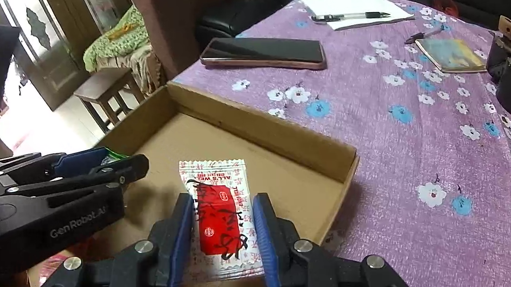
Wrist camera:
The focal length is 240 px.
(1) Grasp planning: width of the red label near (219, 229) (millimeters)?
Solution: Around 19 millimeters.
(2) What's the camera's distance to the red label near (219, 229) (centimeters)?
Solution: Around 10.7 centimeters.
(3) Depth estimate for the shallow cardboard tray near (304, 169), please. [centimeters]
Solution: Around 18.2 centimeters.
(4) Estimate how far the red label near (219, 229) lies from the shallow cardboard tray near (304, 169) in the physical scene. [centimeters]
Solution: Around 10.1 centimeters.
